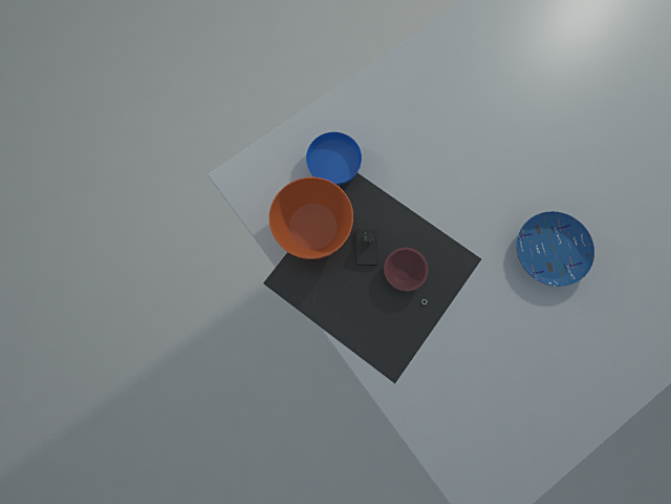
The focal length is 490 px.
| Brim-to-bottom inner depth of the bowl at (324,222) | 64 millimetres |
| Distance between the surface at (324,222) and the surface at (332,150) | 151 millimetres |
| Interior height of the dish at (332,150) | 23 millimetres |
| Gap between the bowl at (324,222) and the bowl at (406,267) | 84 millimetres |
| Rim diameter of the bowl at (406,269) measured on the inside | 73 millimetres |
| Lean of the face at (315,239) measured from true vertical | 90 deg |
